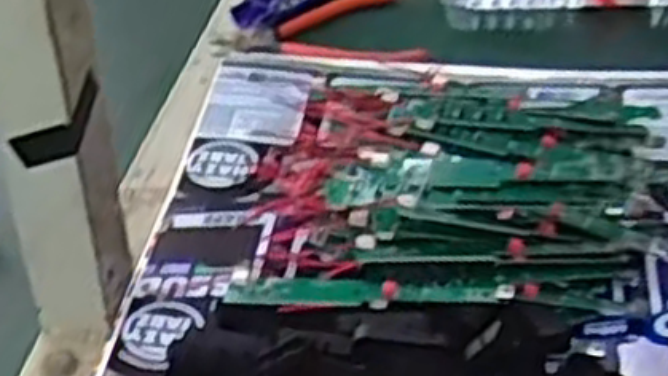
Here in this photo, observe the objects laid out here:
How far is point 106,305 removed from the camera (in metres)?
0.565

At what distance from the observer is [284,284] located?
1.832ft

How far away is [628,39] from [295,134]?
0.278 meters

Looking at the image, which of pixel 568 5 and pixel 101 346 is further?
pixel 568 5

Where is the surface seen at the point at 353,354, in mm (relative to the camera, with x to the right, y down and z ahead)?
(9, 79, 526)

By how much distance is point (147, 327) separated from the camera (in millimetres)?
566

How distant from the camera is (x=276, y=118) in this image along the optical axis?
0.703m

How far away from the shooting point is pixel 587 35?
32.16 inches

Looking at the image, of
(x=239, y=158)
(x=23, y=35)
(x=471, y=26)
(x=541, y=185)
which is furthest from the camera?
(x=471, y=26)

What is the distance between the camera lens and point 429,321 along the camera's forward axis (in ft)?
1.720

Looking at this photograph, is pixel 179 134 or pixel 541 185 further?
pixel 179 134

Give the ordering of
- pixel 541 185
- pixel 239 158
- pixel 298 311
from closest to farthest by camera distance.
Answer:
1. pixel 298 311
2. pixel 541 185
3. pixel 239 158

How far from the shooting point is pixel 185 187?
65.9 cm

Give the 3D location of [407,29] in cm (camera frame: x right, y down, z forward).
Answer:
(5.4, -11.6, 82.2)

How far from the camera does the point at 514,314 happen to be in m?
0.533

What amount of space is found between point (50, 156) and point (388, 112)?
7.98 inches

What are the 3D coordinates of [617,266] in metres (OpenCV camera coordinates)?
(0.148, 0.041, 0.580)

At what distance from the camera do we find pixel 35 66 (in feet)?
1.584

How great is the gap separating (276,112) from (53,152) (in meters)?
0.222

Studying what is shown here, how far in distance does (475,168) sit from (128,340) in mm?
204

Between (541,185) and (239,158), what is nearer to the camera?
(541,185)

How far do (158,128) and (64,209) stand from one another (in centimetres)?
19.7

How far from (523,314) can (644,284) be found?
8.1cm
